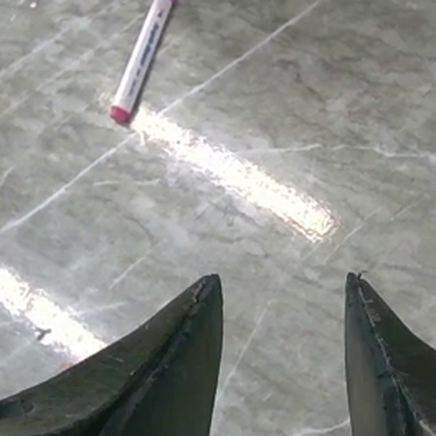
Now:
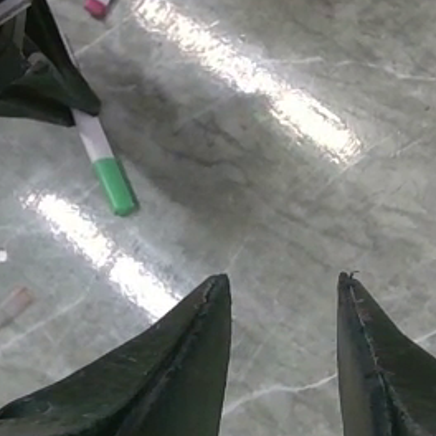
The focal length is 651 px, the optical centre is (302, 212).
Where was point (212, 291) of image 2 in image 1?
on the gripper
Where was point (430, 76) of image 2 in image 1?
[412, 153]
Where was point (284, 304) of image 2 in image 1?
[307, 357]
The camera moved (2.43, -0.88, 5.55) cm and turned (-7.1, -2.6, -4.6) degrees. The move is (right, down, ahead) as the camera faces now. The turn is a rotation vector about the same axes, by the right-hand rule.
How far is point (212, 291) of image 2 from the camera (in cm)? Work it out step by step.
Same point in image 1: it moves with the camera, so can't triangulate
Depth ≈ 13.4 cm
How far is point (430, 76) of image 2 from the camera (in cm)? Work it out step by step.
Same point in image 1: (412, 153)
Lens distortion: small
Corrected for the turn = (412, 153) rotated by (7.1, 2.6, 4.6) degrees = (453, 80)
Disparity in x = 453 - 430 = 23 px
Pixels from centre = 453 - 302 = 151 px
Depth = (focal length × move right - pixels from centre × move ahead) / disparity = (651 × 2.43 - 151 × 5.55) / 23 = (1581.93 - 838.05) / 23 = 743.88 / 23 = 32.3 cm
